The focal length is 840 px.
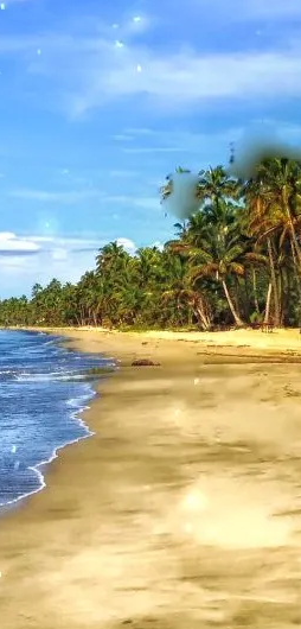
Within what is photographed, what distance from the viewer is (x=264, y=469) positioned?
40.1 ft

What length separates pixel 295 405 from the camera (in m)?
21.0

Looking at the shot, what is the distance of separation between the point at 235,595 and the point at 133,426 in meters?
12.0

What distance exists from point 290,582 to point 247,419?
11.7m

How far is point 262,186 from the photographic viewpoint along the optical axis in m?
64.6

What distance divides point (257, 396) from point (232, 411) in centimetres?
339

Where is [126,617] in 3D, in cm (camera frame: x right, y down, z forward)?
(-18, 224, 628)

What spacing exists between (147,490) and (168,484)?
1.31 ft

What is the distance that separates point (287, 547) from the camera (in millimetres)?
7970

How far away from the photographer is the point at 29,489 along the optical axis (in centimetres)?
1182

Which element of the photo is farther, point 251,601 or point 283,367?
point 283,367

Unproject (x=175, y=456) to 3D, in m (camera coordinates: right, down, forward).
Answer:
(0.42, 2.34, 13.95)

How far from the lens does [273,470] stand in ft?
39.6

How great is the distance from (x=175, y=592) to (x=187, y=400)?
1720cm

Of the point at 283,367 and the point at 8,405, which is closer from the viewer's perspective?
the point at 8,405

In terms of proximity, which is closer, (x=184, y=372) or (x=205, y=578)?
(x=205, y=578)

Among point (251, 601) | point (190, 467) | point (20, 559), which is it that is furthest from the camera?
point (190, 467)

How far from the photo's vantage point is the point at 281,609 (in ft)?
20.7

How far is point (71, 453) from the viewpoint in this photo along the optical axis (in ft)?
48.7

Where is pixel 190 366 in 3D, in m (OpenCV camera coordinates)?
(1.96, 2.54, 41.43)

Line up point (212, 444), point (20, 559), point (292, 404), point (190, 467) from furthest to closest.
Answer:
point (292, 404)
point (212, 444)
point (190, 467)
point (20, 559)

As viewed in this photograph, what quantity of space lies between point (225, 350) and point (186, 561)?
46835 mm

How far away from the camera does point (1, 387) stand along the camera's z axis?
3250 cm
